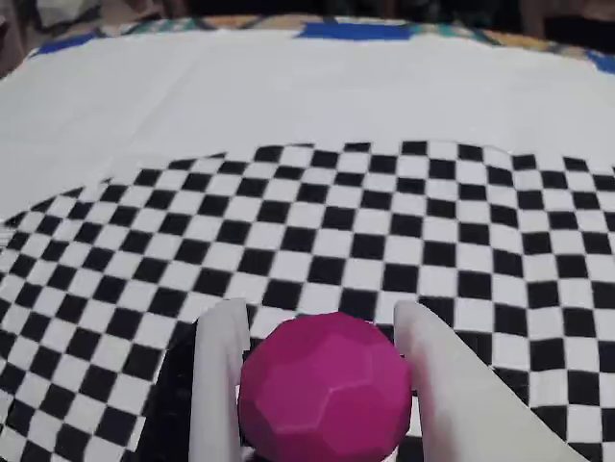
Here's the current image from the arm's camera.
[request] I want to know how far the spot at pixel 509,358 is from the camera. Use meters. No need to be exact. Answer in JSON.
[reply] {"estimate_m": 0.24}
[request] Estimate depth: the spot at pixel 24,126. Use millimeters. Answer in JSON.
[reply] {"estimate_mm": 432}
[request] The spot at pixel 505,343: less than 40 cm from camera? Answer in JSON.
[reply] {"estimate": true}
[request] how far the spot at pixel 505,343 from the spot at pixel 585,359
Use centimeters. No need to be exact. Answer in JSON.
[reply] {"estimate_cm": 5}
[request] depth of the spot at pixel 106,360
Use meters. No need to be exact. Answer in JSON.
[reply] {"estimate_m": 0.24}
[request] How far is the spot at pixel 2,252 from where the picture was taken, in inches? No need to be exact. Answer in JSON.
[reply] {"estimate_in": 12}
